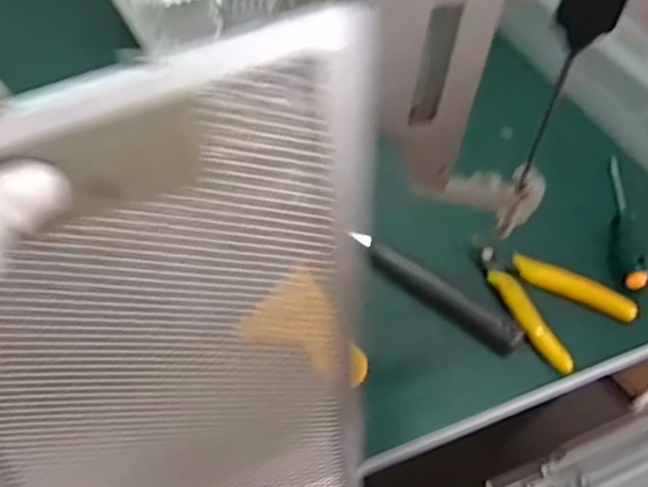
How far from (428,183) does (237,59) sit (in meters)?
0.178

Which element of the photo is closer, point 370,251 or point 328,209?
point 328,209

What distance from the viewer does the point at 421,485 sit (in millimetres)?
867

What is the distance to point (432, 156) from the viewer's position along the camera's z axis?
0.387 metres

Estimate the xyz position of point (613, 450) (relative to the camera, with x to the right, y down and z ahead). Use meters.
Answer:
(0.241, 0.182, 0.611)

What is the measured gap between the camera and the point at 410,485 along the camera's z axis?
862 mm

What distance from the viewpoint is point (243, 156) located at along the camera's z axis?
0.276 meters

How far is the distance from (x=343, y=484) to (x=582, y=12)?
0.297 meters

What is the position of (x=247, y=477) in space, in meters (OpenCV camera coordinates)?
(-0.051, 0.156, 0.424)

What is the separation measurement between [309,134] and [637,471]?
0.476m

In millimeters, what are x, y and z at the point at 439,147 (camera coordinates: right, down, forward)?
(56, -48, 383)

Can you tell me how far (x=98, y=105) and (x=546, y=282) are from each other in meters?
0.418

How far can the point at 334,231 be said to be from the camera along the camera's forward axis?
0.312 m

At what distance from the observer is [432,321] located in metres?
0.546

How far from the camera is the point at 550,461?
2.091 feet

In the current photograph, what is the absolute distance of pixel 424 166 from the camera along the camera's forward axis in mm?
393

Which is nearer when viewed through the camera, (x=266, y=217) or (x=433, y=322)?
(x=266, y=217)

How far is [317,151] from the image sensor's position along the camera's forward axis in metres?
0.284

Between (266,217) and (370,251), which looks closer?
(266,217)

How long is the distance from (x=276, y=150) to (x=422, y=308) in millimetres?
296

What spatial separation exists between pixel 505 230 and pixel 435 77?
0.128 m
